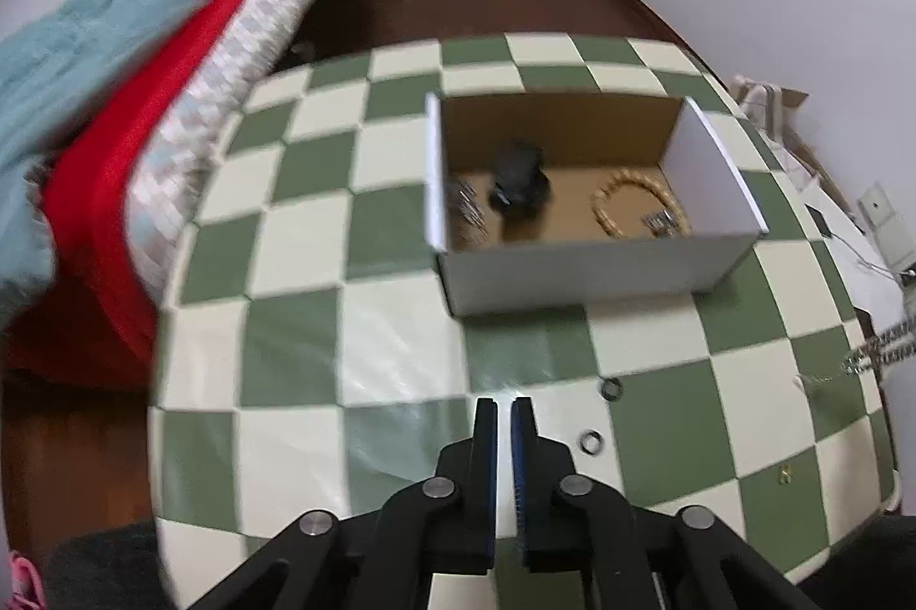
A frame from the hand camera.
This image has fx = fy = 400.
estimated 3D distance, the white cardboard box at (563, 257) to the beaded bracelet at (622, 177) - 132 millimeters
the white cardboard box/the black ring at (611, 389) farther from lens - the black ring
